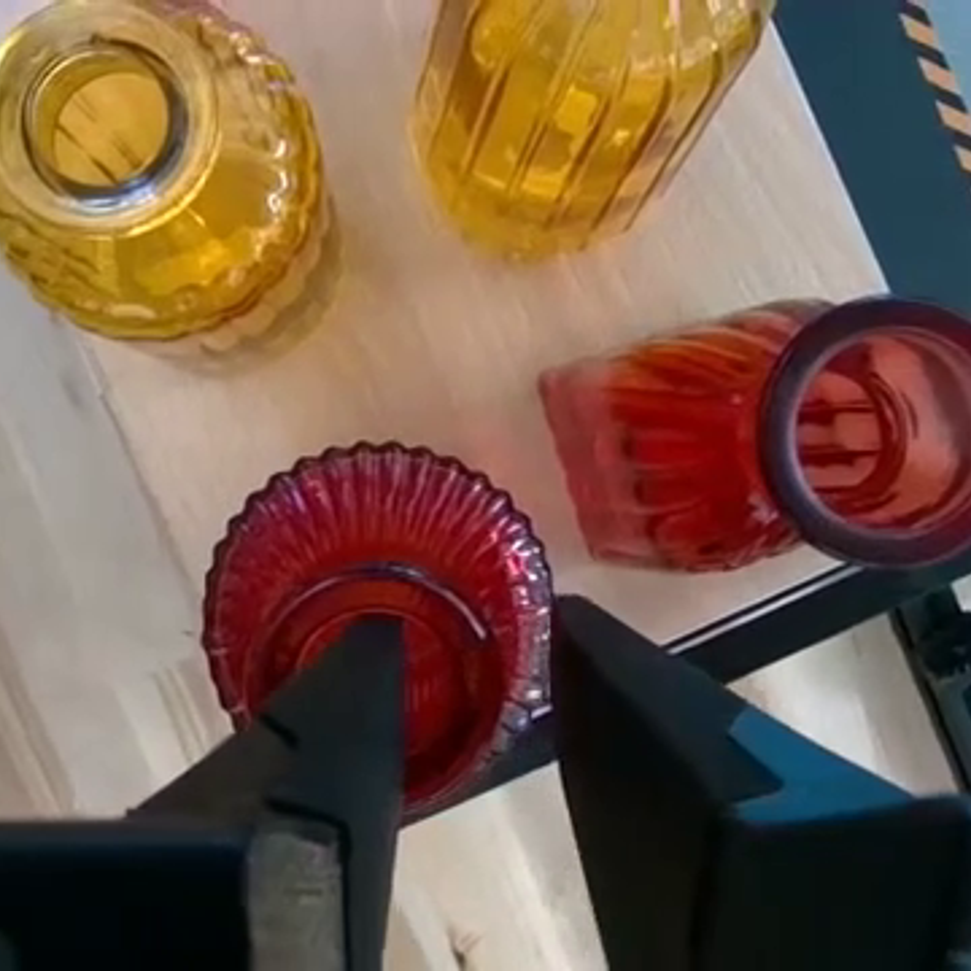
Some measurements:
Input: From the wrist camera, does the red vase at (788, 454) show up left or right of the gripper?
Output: right
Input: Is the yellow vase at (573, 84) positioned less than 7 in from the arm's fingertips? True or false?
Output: True.
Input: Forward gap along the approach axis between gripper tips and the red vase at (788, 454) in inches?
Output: 0.7
